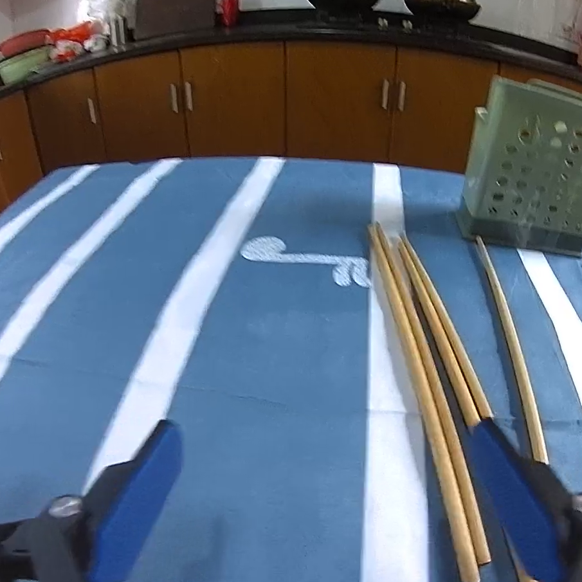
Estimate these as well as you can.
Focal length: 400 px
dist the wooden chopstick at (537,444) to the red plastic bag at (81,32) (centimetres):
228.0
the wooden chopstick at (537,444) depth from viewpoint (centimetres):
17.3
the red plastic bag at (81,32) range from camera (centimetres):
126.8
